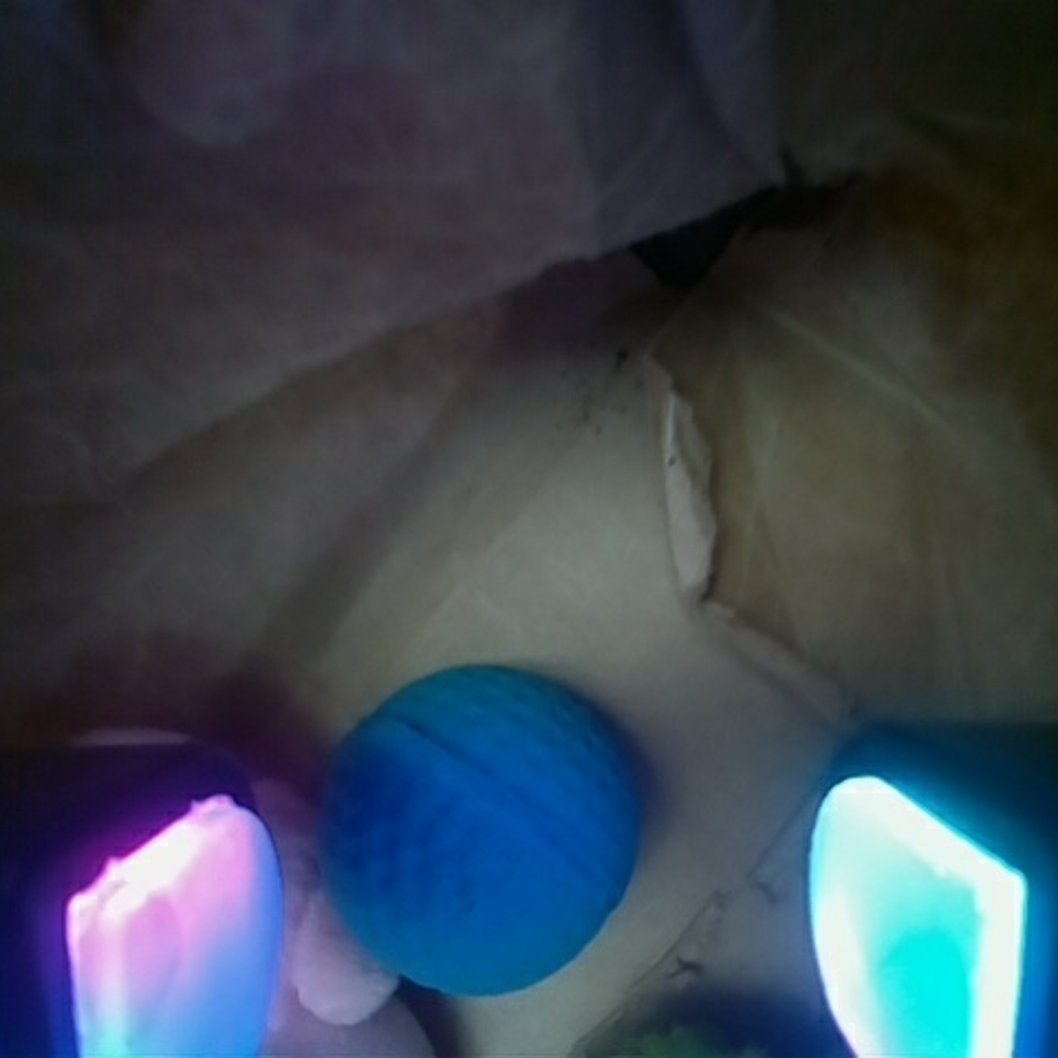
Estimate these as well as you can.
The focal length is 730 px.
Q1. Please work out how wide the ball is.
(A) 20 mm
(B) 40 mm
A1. B

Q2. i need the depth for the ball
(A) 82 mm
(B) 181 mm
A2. A

